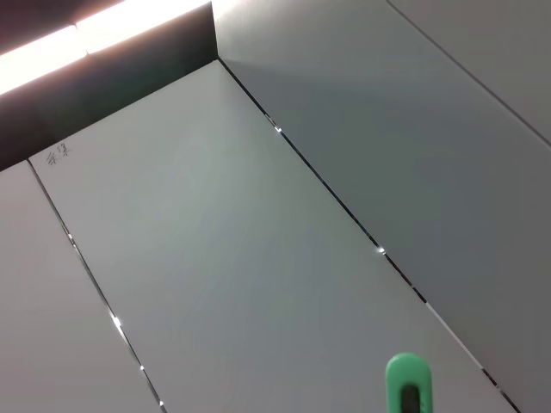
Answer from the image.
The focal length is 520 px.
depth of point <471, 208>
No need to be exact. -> about 58 cm
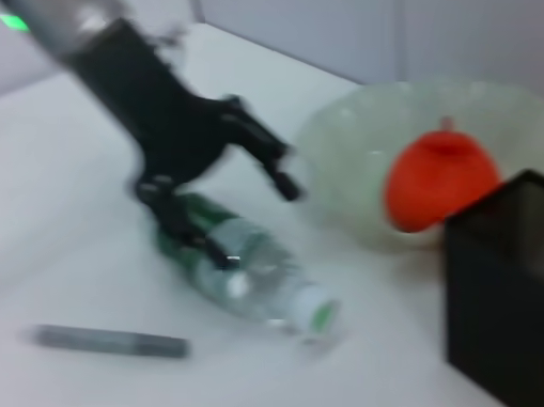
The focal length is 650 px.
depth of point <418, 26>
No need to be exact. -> about 62 cm
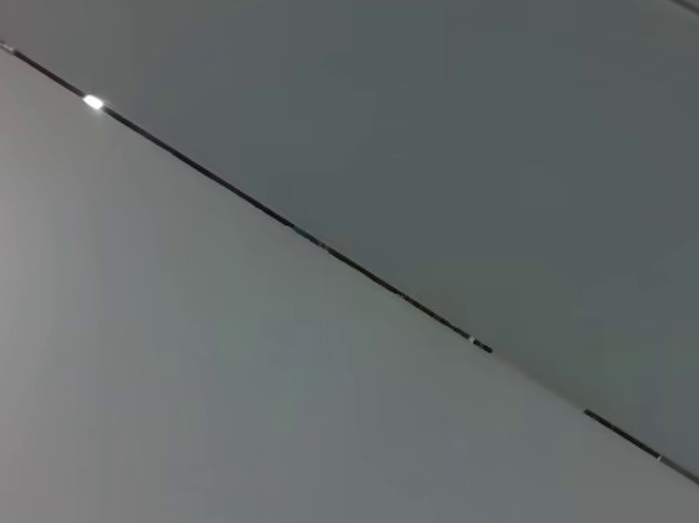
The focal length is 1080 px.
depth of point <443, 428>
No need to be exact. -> about 83 cm
